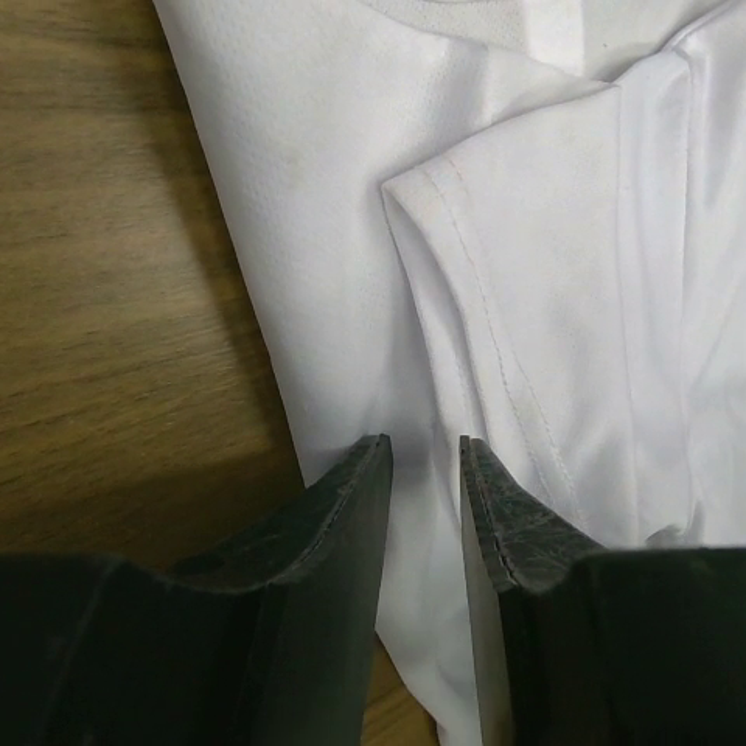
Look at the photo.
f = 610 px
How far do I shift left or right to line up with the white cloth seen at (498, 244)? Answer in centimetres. 2.0 cm to the right
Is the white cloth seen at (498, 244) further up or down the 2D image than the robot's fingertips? up
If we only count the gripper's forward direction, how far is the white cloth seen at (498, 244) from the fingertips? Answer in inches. 1.9 in
